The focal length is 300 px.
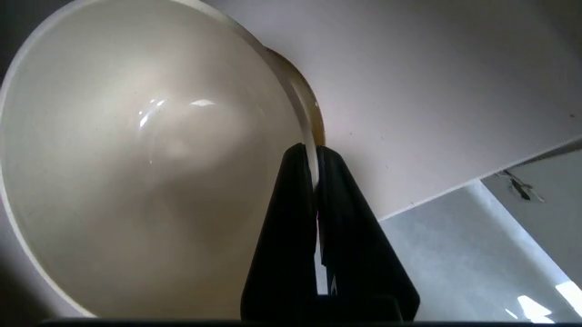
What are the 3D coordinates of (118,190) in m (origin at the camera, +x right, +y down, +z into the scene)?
(-0.100, 0.017, 0.175)

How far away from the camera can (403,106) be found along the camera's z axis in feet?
0.66

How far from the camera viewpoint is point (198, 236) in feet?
0.59

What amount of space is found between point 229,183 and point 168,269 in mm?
59

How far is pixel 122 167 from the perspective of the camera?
6.96 inches

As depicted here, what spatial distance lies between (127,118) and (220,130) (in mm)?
54

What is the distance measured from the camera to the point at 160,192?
185 mm

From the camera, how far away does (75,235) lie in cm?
15.7

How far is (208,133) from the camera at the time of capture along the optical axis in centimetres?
18.2

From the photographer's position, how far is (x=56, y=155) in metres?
0.15

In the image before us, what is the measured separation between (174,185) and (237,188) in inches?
1.61

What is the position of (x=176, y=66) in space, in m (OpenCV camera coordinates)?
(-0.061, -0.053, 0.164)

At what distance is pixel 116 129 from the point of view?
17.3 cm

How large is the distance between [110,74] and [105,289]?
0.11 m

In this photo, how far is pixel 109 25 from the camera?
0.13 m

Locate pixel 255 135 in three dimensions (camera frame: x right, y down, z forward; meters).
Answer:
(-0.019, -0.015, 0.175)

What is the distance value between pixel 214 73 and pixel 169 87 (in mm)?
32
